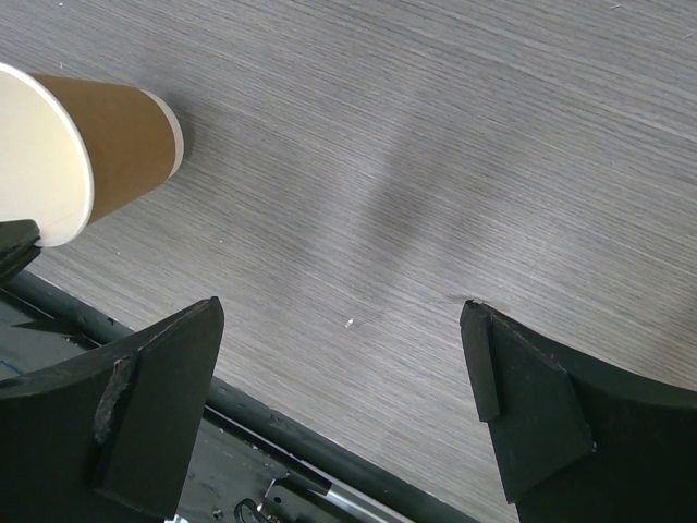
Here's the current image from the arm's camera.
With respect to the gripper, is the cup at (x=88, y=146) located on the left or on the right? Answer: left
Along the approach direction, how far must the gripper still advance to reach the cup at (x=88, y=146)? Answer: That'd be 85 mm.
